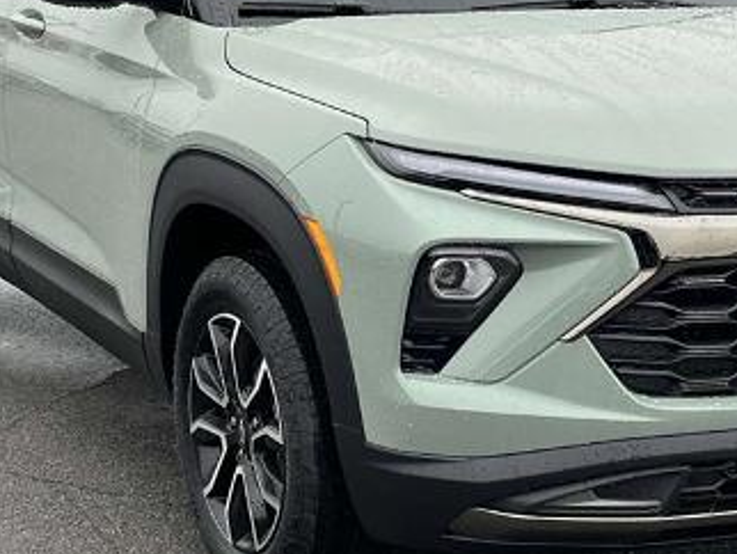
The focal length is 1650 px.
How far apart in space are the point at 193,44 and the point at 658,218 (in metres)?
1.35

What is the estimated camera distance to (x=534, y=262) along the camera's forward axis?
2939mm

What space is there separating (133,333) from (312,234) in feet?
3.57

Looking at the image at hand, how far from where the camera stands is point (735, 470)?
298 cm

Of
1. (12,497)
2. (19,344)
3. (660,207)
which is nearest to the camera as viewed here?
(660,207)

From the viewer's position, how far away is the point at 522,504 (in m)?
2.99

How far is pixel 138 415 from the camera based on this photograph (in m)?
5.13

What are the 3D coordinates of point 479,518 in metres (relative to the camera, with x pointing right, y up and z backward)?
(0.20, -0.44, -3.02)

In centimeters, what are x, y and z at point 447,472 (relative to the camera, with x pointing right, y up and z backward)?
(14, -35, -300)

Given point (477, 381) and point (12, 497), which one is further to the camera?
point (12, 497)

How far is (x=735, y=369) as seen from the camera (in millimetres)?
2999

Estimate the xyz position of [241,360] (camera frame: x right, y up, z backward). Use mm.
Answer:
(-273, -179, -3594)

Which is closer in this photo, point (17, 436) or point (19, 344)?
point (17, 436)

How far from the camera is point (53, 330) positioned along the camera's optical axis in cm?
611

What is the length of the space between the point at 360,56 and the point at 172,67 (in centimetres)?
57

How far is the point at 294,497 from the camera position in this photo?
3.35m

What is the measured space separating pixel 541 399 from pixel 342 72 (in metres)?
0.85

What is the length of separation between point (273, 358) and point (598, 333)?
28.9 inches

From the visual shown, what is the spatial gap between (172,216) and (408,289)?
930mm

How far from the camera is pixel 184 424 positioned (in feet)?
12.7

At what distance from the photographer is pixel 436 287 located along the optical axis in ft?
9.79

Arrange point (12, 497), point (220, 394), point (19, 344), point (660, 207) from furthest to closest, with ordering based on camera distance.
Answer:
1. point (19, 344)
2. point (12, 497)
3. point (220, 394)
4. point (660, 207)

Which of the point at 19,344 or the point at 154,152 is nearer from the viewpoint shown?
the point at 154,152
